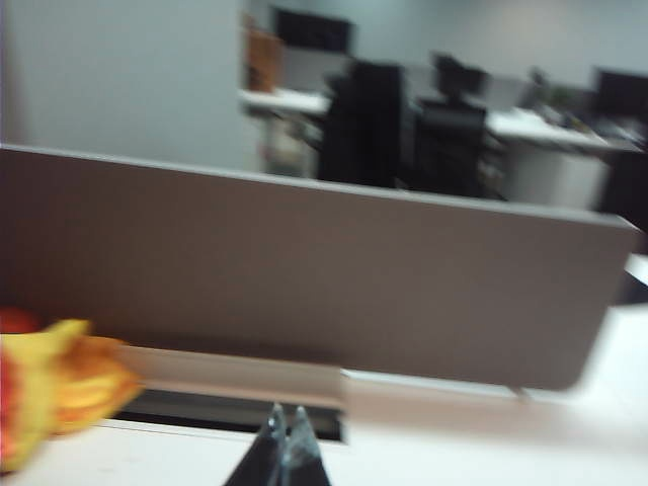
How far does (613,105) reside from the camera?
146.12 inches

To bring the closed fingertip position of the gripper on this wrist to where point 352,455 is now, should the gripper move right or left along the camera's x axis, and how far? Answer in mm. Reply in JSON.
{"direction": "right", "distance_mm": 39}

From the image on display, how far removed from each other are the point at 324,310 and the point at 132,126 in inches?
62.94

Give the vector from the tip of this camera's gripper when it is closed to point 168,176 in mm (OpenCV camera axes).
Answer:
(-222, -133, 554)

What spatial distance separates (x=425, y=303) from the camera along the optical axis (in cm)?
73.3

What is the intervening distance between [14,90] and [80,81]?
224mm

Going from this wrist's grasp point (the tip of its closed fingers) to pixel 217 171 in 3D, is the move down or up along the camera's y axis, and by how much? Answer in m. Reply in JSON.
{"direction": "up", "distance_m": 0.142}

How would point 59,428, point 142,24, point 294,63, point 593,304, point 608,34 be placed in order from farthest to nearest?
1. point 608,34
2. point 294,63
3. point 142,24
4. point 593,304
5. point 59,428

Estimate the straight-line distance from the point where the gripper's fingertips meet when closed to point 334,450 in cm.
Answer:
63.5

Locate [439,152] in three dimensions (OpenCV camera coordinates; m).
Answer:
(0.682, -0.584, 2.924)

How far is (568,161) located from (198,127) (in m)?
2.698

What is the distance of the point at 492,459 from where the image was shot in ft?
2.274

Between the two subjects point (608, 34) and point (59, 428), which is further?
point (608, 34)

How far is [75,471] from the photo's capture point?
59.6 cm

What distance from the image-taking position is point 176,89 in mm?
2061

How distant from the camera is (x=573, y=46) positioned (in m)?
4.515

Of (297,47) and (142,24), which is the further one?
(297,47)

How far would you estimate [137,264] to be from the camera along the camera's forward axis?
710 mm

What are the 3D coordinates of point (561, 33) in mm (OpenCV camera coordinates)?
(2220, -2042, 4479)

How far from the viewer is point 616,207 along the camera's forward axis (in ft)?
11.359

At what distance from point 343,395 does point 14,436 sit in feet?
1.522

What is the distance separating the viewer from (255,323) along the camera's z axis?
0.756 m

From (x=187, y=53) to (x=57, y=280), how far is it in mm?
1622

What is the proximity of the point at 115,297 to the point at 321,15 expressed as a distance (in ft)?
13.149

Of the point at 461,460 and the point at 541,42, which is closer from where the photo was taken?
the point at 461,460

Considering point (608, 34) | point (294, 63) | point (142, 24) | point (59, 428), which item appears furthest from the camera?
point (608, 34)

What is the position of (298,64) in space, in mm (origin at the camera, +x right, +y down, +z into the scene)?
(-303, -1583, 4052)
